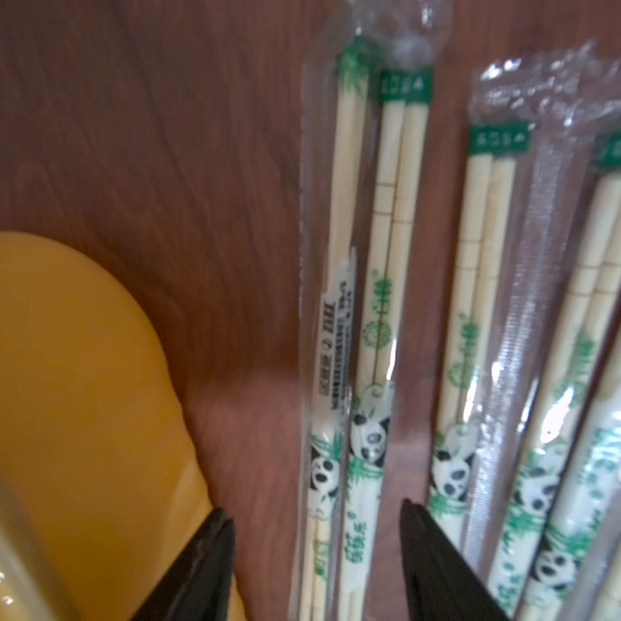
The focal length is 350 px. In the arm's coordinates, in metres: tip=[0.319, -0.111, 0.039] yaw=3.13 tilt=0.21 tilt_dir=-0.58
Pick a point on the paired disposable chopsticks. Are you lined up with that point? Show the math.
Paired disposable chopsticks: at (373, 322)
Going straight down, the gripper lands at: (335, 451)
Error right in the picture ≈ 0.010 m
Error up in the picture ≈ 0.044 m
Picture right, in the arm's axes = (cos(yaw), sin(yaw)) = (cos(3.13), sin(3.13)) = (-1.000, 0.012)
Picture up, in the arm's axes = (-sin(yaw), cos(yaw)) = (-0.012, -1.000)
Move = error right * picture right + error up * picture up = 0.010 * (-1.000, 0.012) + 0.044 * (-0.012, -1.000) = (-0.011, -0.044) m
Goal = tip + move = (0.319, -0.111) + (-0.011, -0.044) = (0.308, -0.155) m
Length of the move = sqrt((-0.011)^2 + (-0.044)^2) = 0.045 m
Lined up (within 0.02 m)? 0.045 >= 0.02, so no
